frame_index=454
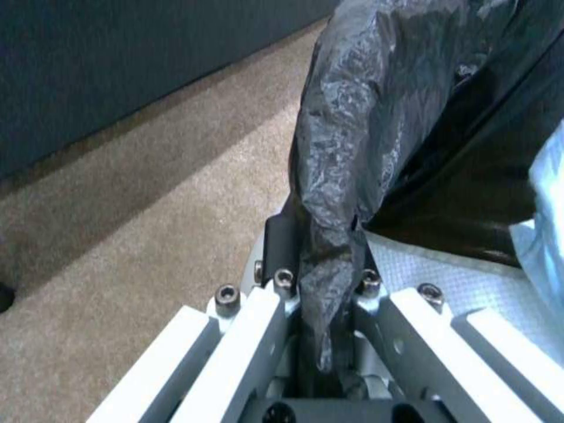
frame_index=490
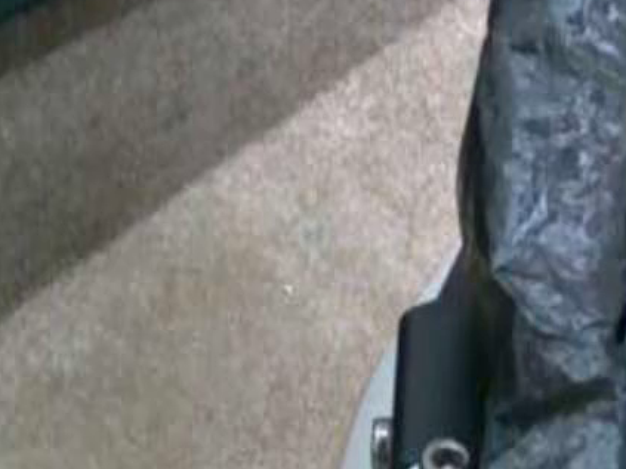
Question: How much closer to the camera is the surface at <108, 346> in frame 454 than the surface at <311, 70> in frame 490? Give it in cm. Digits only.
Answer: 20.9

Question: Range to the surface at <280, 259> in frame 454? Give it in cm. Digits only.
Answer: 10.4

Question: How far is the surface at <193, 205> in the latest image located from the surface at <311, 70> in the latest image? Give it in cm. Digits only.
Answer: 13.5

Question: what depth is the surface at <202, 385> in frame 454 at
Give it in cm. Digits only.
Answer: 6.3

